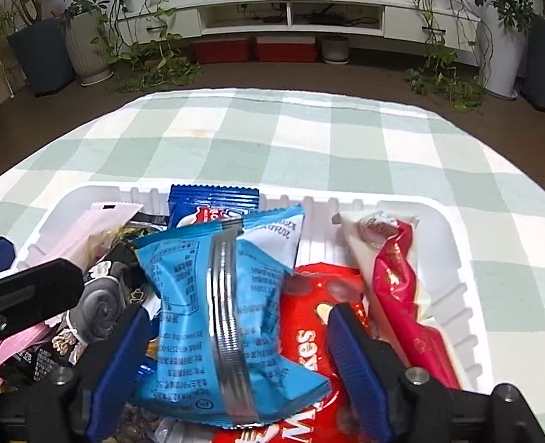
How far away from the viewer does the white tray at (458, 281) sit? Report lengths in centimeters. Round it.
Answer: 16
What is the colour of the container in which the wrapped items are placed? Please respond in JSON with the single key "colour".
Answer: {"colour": "white"}
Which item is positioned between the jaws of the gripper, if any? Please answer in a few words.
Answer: A shiny blue wrapped item
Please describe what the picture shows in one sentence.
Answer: A gripper is positioned over a white tray of assorted wrapped items, including a shiny blue one and some red ones, on a table with a pale checked covering, with plants and a white cabinet in the background.
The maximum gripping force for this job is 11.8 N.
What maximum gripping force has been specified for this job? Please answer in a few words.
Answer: 11.8 N
